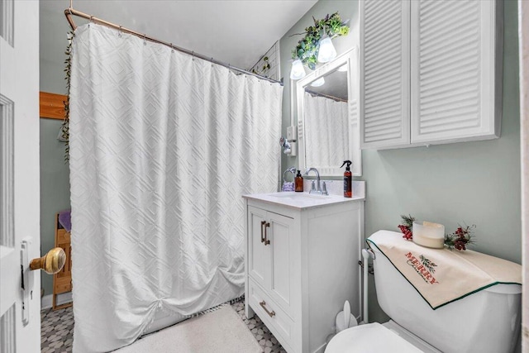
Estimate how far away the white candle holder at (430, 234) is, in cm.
87.3
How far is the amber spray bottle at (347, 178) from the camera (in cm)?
133.4
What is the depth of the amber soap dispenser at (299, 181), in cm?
178.6
